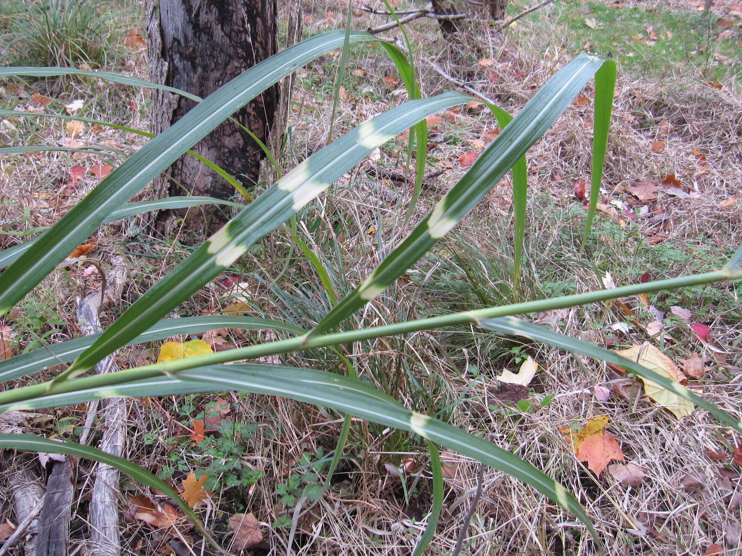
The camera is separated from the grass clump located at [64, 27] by 228 cm.
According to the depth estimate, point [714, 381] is 130 cm from the camera.
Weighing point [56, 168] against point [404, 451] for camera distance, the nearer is point [404, 451].
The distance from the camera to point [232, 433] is 113 cm.
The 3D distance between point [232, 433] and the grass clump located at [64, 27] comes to 187 cm.
